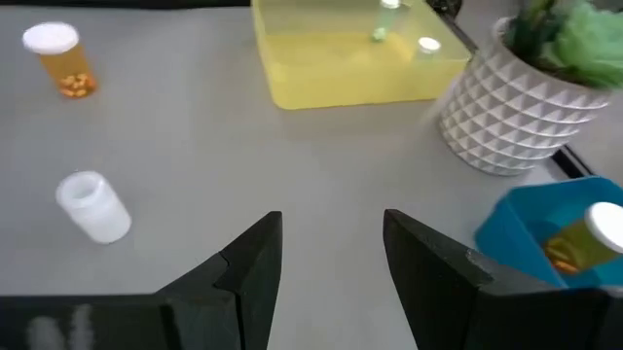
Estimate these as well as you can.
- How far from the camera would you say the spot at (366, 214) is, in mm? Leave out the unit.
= 311
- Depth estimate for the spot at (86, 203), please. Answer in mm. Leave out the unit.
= 219
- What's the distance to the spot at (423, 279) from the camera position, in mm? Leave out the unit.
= 81
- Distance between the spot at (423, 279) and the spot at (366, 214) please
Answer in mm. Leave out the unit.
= 232
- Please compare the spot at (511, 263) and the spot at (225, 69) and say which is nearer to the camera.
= spot at (511, 263)
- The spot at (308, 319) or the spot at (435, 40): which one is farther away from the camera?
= spot at (435, 40)
